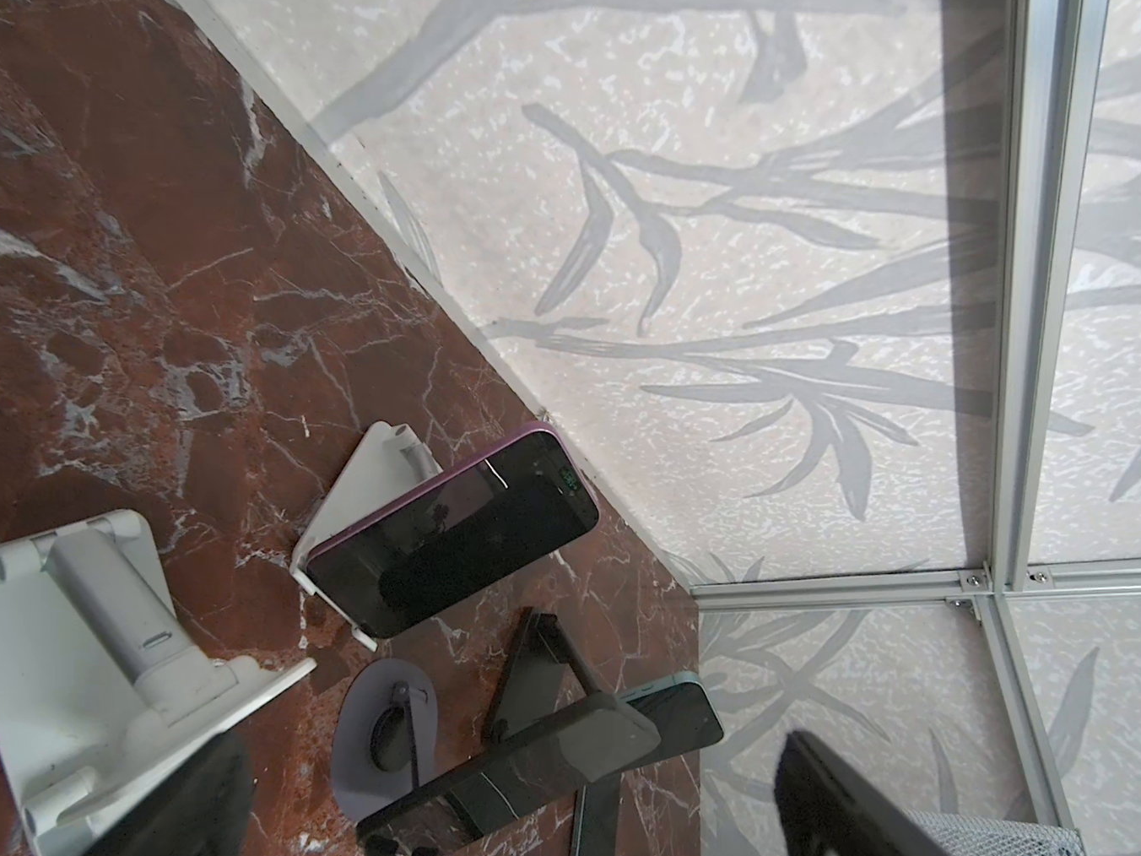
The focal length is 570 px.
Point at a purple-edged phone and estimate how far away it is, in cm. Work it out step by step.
Position in the image: (503, 508)
Edge pixels: (337, 603), (574, 468)
Span in pixels = √((574 - 337)² + (603 - 468)²) = 273 px
Real span ≈ 14.3 cm
Distance from the camera = focal length × real span / span in pixels = 570 × 14.3 / 273 = 29.9 cm
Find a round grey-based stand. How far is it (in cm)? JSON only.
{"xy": [368, 786], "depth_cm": 32.3}
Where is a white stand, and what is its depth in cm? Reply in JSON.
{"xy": [391, 466], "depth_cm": 37.0}
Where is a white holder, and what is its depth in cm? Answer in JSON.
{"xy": [109, 635], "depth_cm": 18.9}
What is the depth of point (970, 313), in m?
0.446
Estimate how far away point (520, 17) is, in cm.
33.2
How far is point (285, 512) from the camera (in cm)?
31.2
